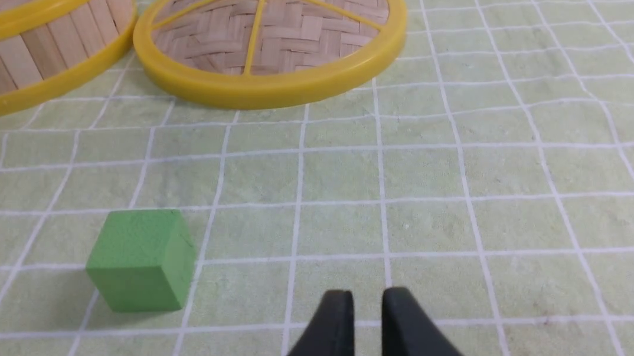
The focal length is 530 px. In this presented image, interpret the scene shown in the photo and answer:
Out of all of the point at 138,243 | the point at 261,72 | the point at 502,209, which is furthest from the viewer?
the point at 261,72

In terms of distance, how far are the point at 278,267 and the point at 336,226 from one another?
0.119ft

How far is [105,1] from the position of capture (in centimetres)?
38.4

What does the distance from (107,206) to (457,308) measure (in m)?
0.187

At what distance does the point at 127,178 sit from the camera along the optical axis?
0.302m

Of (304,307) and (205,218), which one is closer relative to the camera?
(304,307)

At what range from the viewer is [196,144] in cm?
32.0

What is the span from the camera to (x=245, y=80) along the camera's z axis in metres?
0.338

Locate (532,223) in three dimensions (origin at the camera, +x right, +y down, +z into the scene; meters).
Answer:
(0.104, 0.022, 0.255)

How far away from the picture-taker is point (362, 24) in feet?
1.214

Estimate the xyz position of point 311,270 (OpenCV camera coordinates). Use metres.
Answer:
(-0.002, 0.043, 0.246)

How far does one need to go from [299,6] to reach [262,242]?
7.52 inches

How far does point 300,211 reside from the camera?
10.76 inches

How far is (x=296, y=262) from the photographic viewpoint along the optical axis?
0.250m

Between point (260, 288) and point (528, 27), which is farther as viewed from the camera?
point (528, 27)

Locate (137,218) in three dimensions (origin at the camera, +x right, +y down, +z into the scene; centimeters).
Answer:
(-7.7, 1.7, 23.1)

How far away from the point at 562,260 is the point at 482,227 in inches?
1.49

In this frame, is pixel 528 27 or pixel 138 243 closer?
pixel 138 243

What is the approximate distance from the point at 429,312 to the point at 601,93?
19.6 centimetres

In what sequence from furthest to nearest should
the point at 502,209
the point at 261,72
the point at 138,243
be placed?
the point at 261,72
the point at 502,209
the point at 138,243

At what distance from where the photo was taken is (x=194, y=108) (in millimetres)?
347

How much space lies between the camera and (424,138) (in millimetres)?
307

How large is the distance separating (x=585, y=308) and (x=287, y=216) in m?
0.141
